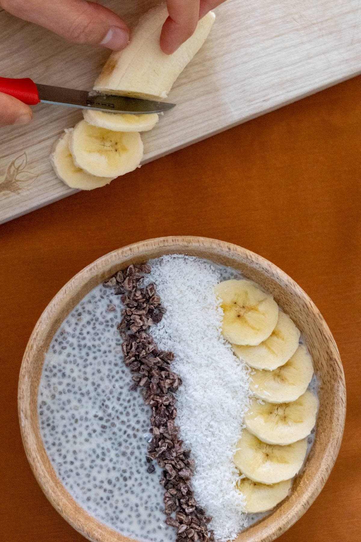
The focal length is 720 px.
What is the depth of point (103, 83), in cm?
36.0
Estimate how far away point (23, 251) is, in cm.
39.9
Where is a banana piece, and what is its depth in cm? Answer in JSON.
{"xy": [150, 58], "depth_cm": 36.0}
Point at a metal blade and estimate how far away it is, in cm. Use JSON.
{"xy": [99, 101], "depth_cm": 36.3}
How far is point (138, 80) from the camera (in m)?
0.36
